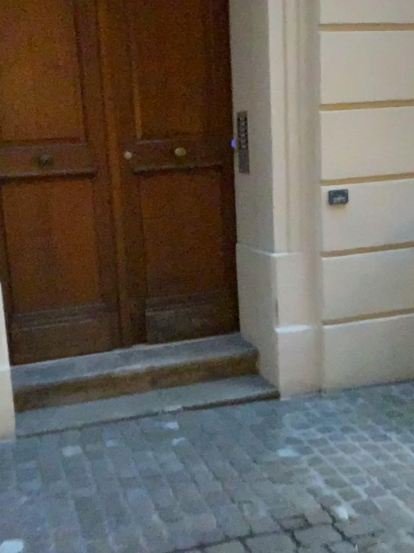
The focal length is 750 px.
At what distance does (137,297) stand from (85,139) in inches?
36.3

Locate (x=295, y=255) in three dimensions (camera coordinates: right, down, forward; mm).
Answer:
(460, -109, 3915)

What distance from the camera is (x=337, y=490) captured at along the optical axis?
118 inches

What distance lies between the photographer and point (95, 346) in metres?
4.22

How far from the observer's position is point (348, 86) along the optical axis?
12.6 feet

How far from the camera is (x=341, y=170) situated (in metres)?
3.89

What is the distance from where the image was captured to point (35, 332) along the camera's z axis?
13.4 ft

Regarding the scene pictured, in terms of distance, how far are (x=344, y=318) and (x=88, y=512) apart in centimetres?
182

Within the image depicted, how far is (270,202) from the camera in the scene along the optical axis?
392 centimetres

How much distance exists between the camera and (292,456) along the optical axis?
333 centimetres

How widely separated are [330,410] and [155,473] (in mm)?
1094

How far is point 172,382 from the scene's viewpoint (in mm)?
4113

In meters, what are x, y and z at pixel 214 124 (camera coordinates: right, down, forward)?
(0.04, -0.85, 4.27)

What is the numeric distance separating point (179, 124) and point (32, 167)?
0.85 metres

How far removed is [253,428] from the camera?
12.0 feet

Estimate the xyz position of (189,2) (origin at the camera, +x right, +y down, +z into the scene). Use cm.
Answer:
(-9, -149, 413)
